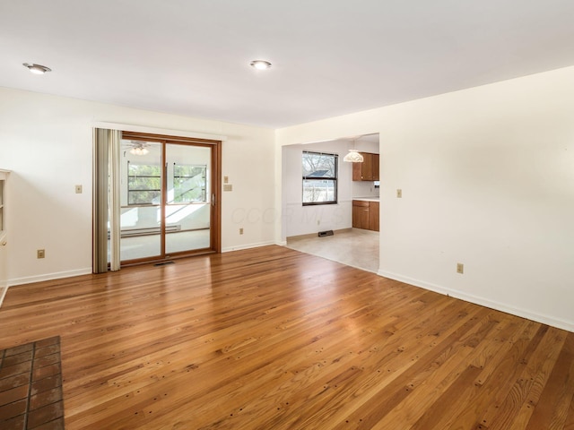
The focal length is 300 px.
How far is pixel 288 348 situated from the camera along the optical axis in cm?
238

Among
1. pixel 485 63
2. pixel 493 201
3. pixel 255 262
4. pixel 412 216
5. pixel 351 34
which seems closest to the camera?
pixel 351 34

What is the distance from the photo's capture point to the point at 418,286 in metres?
3.86

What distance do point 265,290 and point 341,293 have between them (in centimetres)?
92

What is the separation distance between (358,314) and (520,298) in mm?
1666

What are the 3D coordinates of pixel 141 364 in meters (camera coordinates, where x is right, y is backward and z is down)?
(-1.06, -2.17, 1.09)

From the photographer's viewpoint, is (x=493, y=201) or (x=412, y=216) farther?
(x=412, y=216)

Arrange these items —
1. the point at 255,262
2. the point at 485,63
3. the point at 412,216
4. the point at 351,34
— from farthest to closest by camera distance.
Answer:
1. the point at 255,262
2. the point at 412,216
3. the point at 485,63
4. the point at 351,34

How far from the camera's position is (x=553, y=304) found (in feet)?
9.28

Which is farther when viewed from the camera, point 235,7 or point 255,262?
point 255,262

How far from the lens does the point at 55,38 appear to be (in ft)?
7.52

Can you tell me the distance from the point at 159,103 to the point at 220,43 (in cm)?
228

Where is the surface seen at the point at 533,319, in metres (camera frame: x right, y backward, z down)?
(2.42, -2.93, 1.03)

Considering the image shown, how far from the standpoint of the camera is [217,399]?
5.96 feet

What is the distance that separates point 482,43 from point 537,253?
2.04 metres

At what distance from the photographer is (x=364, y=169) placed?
8.07 meters

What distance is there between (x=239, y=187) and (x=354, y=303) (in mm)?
3370

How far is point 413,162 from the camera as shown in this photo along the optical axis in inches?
152

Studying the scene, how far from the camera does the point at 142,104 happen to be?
4.25m

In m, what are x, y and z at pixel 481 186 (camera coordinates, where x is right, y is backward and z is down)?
(2.13, -3.26, -0.31)

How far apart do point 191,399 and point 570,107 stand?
12.7ft

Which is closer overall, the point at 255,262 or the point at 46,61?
the point at 46,61

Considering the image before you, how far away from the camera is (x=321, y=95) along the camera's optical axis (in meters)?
3.67
